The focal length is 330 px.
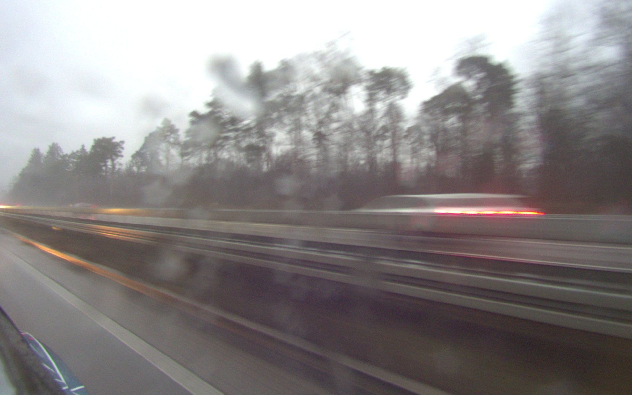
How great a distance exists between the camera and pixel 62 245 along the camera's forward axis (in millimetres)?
10266

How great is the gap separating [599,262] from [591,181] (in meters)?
6.56

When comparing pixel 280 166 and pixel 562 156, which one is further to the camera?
pixel 280 166

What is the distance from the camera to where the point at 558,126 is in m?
8.26

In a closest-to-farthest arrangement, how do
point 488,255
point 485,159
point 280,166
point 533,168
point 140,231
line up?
point 488,255, point 140,231, point 533,168, point 485,159, point 280,166

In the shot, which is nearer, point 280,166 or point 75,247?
point 75,247

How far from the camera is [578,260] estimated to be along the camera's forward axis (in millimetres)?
2771

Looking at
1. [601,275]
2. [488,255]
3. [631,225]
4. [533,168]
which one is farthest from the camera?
[533,168]

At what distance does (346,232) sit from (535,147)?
7345 millimetres

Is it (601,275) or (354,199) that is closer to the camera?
(601,275)

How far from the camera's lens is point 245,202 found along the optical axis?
5081 cm

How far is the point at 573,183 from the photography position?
8.10 m

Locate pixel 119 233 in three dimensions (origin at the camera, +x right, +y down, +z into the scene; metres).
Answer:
(-5.15, 0.96, 8.83)

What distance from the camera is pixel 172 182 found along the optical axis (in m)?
63.1

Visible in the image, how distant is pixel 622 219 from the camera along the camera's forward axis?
245cm

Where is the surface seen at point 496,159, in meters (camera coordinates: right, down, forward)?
(15.79, -3.04, 28.00)

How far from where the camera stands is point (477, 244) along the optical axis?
3215 mm

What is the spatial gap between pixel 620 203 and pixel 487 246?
103cm

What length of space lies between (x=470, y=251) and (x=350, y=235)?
132 cm

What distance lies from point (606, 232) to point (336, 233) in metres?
2.54

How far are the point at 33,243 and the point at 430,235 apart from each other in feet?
47.4

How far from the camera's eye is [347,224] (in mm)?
4071

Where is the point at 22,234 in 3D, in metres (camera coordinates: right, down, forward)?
(-13.27, 1.69, 15.11)
